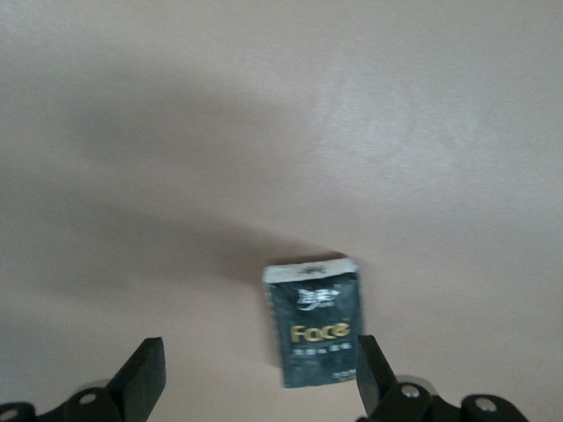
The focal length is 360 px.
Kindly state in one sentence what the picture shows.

The picture shows a small dark printed packet on a plain pale surface, with the black fingers of a gripper visible at the bottom.

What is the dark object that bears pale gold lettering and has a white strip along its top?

A small printed packet

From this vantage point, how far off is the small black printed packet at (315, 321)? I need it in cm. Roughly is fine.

20 cm from the camera.

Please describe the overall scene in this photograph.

A small dark packet with a white top strip and pale gold lettering reading "Face" lies on a plain, light-coloured surface. Two black gripper fingers extend into view from the lower edge, one to the left of the packet and one at its lower right. A soft shadow spreads across the surface towards the upper left.

